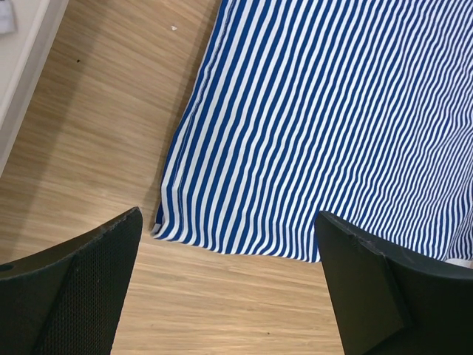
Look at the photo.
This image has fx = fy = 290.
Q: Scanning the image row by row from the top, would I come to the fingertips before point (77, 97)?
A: No.
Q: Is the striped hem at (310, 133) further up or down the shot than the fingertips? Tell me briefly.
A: The striped hem at (310, 133) is further up in the shot.
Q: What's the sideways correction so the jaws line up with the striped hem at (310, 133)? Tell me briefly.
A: Best guess: 7.6 cm to the right.
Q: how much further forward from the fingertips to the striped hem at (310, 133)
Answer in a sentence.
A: I'd say 13.2 cm.
